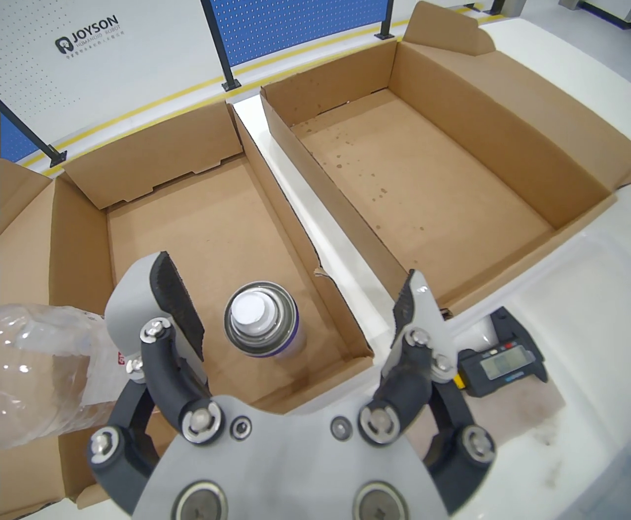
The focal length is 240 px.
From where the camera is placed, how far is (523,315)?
21.0cm

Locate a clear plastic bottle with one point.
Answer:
(45, 369)

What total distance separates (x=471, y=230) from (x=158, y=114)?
7.408 feet

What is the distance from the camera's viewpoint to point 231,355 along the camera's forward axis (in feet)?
0.714

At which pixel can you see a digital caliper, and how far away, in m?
(498, 364), 0.180 m

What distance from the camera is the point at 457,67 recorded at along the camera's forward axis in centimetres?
27.5

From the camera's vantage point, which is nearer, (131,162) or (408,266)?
(408,266)

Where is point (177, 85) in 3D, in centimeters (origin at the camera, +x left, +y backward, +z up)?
(92.2, -171.7, 134.5)

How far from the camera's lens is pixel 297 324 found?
0.135 meters

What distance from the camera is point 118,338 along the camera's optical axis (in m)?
0.088

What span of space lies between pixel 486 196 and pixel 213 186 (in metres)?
0.332

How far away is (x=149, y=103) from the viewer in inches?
68.12

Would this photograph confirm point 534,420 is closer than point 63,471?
No

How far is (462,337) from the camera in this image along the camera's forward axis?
8.14 inches

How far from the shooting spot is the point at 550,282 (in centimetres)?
22.0

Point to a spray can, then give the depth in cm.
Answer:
(261, 319), 11.5 cm

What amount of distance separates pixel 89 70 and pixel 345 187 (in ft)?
7.064

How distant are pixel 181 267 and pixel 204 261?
27 millimetres

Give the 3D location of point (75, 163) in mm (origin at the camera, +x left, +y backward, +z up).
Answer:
(255, -252, 113)
